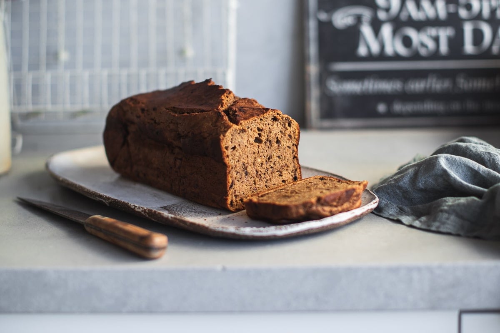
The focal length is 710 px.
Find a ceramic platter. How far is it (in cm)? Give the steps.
Pixel: (176, 208)
Opposite edges: (49, 170), (374, 208)
Size in pixels = sqrt((374 - 49)**2 + (208 - 170)**2) = 327 px
True size ~ 33.6 cm
Distance from the camera = focal length * true size / size in pixels = 710 * 33.6 / 327 = 73.0 cm
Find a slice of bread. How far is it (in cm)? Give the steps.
Pixel: (306, 200)
Opposite edges: (246, 209), (365, 187)
Size in pixels = sqrt((365 - 246)**2 + (209 - 187)**2) = 121 px
True size ~ 11.3 cm
Distance from the camera = focal length * true size / size in pixels = 710 * 11.3 / 121 = 66.3 cm
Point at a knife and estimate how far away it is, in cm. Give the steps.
Pixel: (112, 229)
Opposite edges: (17, 198), (164, 249)
Size in pixels = sqrt((164 - 17)**2 + (249 - 198)**2) = 156 px
True size ~ 13.6 cm
Distance from the camera = focal length * true size / size in pixels = 710 * 13.6 / 156 = 61.9 cm
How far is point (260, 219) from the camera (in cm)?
67.2
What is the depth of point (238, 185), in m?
0.719
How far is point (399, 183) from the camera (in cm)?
72.8
